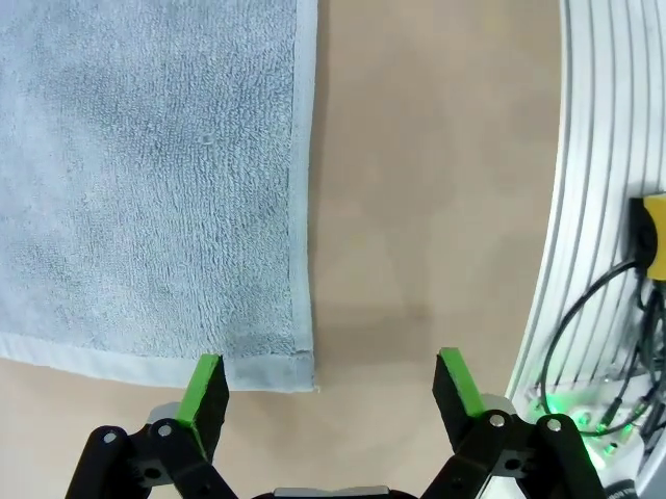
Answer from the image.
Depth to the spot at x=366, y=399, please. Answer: Roughly 16.9 centimeters from the viewpoint.
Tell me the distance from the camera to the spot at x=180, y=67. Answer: That's 12.2 centimeters.
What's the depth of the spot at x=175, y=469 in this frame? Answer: Close to 7.8 centimeters.
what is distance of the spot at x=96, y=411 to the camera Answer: That's 16.4 centimeters.
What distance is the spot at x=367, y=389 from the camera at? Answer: 16.8 centimeters or so.
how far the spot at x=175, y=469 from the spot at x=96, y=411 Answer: approx 12.6 centimeters
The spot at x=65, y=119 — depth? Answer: The camera is 12.2 centimeters from the spot at x=65, y=119.
